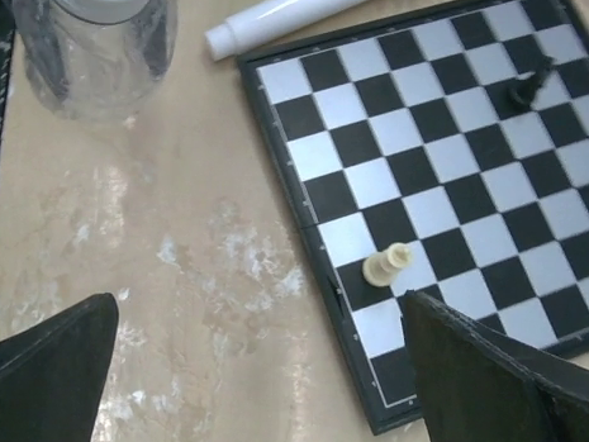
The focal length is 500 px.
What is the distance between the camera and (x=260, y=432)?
1.166ft

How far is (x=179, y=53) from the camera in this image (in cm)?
43.5

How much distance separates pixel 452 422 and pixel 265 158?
32.7cm

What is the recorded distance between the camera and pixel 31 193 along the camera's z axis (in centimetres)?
38.6

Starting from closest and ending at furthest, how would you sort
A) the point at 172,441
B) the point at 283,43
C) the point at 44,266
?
the point at 172,441 → the point at 44,266 → the point at 283,43

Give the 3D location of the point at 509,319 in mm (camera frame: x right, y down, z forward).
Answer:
(162, 75, 382)

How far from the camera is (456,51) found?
44.6 centimetres

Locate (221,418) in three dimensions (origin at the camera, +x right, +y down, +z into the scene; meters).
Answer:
(-0.054, 0.144, 0.355)

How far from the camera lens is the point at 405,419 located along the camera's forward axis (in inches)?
13.73

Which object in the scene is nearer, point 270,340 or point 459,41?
point 270,340

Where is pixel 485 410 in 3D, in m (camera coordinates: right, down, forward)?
(0.036, 0.036, 0.095)

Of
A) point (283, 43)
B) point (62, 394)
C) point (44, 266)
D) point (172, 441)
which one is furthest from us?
point (283, 43)

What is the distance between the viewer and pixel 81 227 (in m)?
0.383

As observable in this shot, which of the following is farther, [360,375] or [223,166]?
[223,166]

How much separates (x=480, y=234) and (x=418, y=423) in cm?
15.2

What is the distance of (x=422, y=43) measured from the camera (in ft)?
1.457

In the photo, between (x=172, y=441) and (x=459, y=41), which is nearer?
(x=172, y=441)

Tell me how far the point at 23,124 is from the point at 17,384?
0.376m

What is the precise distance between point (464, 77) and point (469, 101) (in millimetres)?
23

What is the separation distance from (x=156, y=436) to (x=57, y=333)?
0.913 feet

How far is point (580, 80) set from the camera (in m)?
0.453

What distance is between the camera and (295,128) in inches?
16.02

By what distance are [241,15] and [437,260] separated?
0.842 ft
